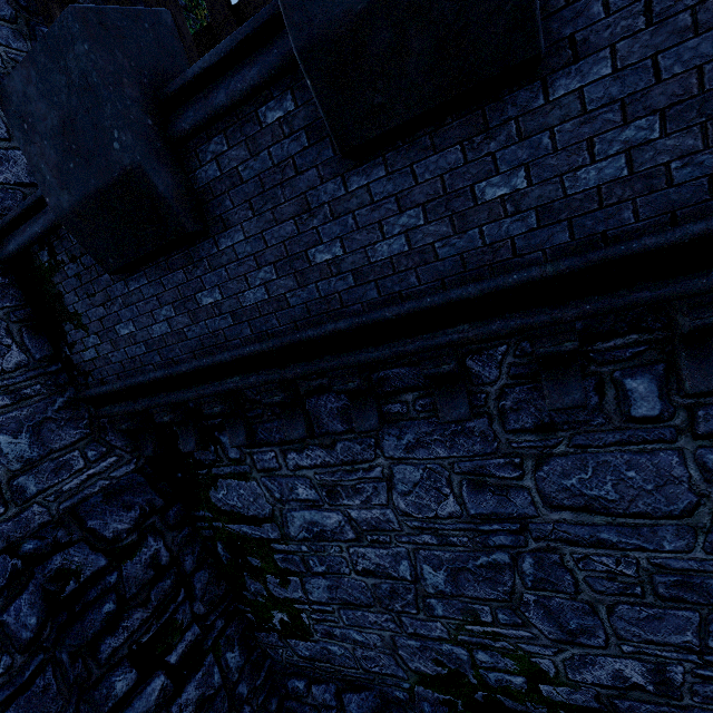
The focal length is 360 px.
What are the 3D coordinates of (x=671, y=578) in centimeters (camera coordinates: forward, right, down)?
(358, 316, 223)

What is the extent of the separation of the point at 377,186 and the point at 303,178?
0.67 meters

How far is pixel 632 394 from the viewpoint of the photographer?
10.4 feet

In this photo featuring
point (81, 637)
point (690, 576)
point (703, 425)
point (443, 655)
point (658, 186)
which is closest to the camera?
point (658, 186)

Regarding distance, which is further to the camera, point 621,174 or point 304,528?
point 304,528

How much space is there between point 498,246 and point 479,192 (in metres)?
0.42

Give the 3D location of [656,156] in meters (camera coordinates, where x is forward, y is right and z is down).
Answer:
(2.22, 1.87, -1.25)

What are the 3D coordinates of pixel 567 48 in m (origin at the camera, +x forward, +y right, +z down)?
(2.20, 1.30, -1.90)

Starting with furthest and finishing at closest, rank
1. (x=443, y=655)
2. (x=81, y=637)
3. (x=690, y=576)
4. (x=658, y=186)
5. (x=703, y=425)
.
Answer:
(x=443, y=655), (x=81, y=637), (x=690, y=576), (x=703, y=425), (x=658, y=186)

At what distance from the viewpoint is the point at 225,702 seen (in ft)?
19.4

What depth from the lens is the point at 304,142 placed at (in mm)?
2961

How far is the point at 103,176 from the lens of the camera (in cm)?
317

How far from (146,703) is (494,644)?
4.85 m

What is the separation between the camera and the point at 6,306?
4.89 meters

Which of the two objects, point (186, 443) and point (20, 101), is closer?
point (20, 101)

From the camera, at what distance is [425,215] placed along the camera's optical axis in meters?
2.82

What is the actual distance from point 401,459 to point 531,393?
5.46 ft

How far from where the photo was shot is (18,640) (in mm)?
3902

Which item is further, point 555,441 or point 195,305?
point 195,305

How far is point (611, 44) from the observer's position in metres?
2.13

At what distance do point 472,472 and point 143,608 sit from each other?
5271mm

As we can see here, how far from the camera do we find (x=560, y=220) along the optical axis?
8.23 ft

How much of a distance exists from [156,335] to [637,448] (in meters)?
5.27
